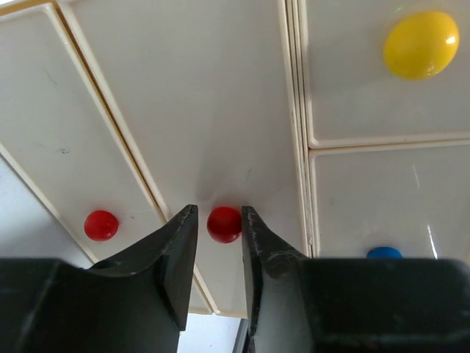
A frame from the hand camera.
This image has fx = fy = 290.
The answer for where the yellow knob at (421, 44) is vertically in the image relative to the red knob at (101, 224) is up.
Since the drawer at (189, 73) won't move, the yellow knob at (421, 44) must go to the left in the image to meet it.
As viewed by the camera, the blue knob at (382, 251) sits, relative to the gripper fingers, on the right.
